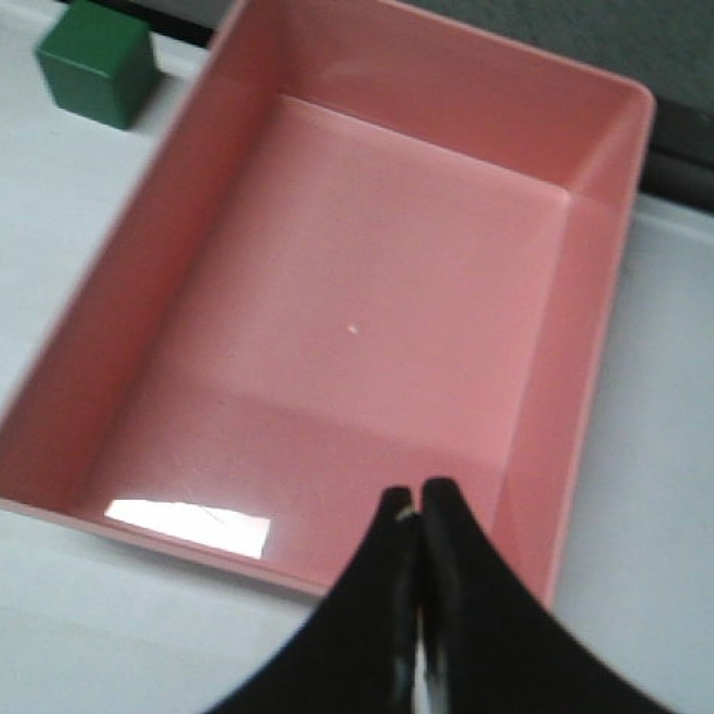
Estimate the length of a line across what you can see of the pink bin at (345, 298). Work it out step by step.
Physical span: about 23.7 cm
Edges: (112, 233), (597, 362)
Span in pixels = sqrt((597 - 112)^2 + (362 - 233)^2) = 502 px
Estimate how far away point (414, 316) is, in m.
0.452
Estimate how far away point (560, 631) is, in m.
0.074
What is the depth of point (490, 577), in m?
0.084
